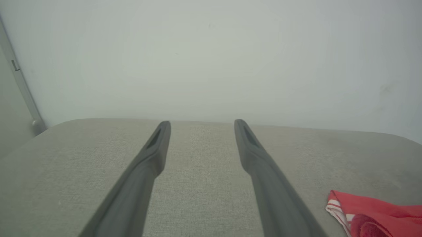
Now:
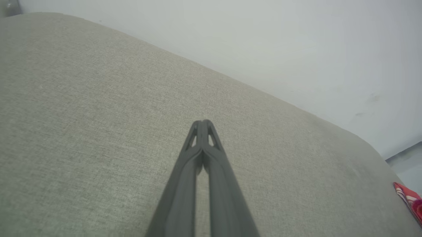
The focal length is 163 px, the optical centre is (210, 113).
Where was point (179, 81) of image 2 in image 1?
[180, 151]
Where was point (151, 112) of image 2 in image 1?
[157, 196]
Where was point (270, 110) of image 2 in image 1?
[277, 147]
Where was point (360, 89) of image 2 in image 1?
[366, 85]
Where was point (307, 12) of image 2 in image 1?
[278, 43]
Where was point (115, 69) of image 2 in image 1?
[121, 161]
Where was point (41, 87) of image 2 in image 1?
[61, 203]
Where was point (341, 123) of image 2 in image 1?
[366, 124]
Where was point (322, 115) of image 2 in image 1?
[342, 123]
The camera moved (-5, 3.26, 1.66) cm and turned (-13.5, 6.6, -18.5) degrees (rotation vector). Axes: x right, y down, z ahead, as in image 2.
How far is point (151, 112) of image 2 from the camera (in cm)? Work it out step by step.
In image 1: (157, 196)
Lens distortion: small
Without the rotation = (157, 196) rotated by (13.5, -6.6, 18.5) degrees = (123, 133)
Parallax in x = 123 - 151 = -28 px
Pixels from centre = 123 - 210 = -87 px
Depth = (focal length * move right - pixels from centre * move ahead) / parallax = (163 * (-5) - (-87) * 1.66) / (-28) = (-815 - (-144.42)) / (-28) = -670.58 / (-28) = 23.9 cm
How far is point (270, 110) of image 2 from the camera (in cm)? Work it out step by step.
In image 1: (277, 147)
Lens distortion: small
Without the rotation = (277, 147) rotated by (13.5, -6.6, 18.5) degrees = (247, 123)
Parallax in x = 247 - 270 = -23 px
Pixels from centre = 247 - 210 = 37 px
Depth = (focal length * move right - pixels from centre * move ahead) / parallax = (163 * (-5) - 37 * 1.66) / (-23) = (-815 - 61.42) / (-23) = -876.42 / (-23) = 38.1 cm
